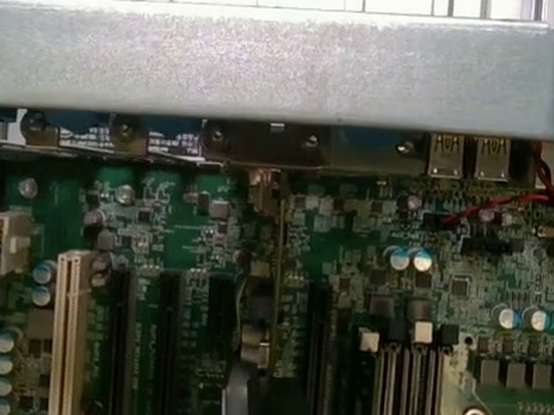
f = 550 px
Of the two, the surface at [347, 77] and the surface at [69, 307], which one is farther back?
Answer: surface at [69, 307]
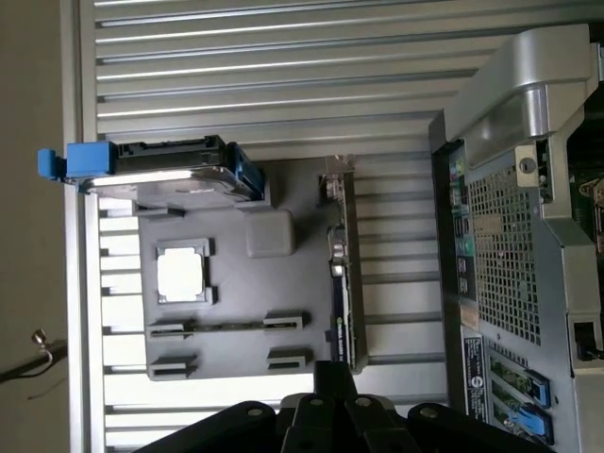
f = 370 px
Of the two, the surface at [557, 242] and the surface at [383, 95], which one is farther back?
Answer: surface at [383, 95]
